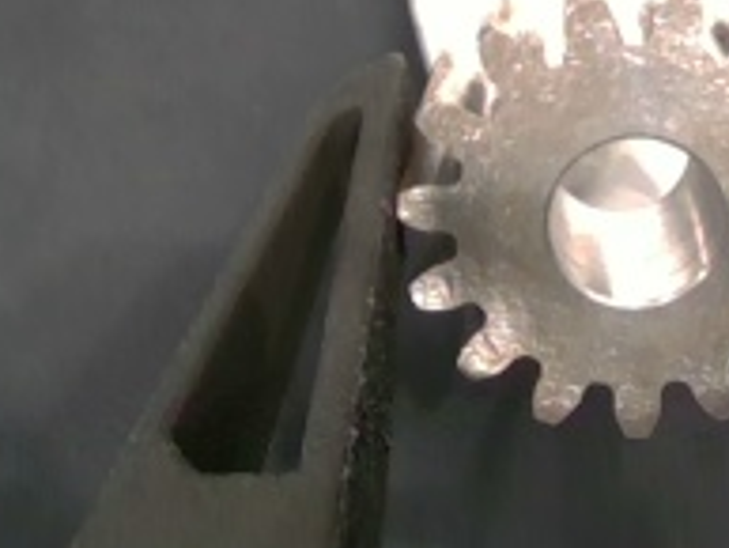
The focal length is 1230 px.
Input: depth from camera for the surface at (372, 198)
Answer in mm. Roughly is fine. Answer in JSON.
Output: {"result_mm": 99}
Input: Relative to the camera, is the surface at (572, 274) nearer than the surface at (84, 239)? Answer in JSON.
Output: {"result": true}
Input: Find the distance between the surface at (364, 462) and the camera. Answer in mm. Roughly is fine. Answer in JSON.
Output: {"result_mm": 87}
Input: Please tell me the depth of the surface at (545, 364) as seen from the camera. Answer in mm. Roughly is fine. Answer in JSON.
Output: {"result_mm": 109}
